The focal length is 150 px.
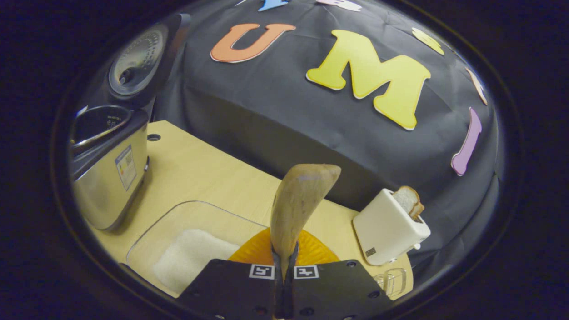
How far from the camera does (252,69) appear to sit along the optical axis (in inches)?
14.65

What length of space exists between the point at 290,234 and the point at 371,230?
32.7cm

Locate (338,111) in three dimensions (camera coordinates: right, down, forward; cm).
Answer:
(14.6, -14.9, 35.4)

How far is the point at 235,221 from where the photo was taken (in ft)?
0.827

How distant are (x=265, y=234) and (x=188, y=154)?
1.286 ft

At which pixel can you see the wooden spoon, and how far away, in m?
(299, 202), 0.082 m

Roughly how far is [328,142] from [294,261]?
0.354 m

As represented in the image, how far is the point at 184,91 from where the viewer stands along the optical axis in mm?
450

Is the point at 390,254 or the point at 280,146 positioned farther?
the point at 280,146

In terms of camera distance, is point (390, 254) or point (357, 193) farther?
point (357, 193)

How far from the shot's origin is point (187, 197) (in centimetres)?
24.1

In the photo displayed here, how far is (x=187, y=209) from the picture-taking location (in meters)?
0.214

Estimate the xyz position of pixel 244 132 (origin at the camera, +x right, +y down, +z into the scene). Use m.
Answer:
(-0.126, -0.099, 0.441)

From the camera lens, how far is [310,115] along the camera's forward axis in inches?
14.77

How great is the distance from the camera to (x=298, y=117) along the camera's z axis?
0.383 meters

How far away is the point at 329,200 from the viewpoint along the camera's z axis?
0.472 m

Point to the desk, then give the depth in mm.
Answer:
[207,173], 344 mm

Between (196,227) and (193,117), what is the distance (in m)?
0.479

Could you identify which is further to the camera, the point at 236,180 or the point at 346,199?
the point at 346,199
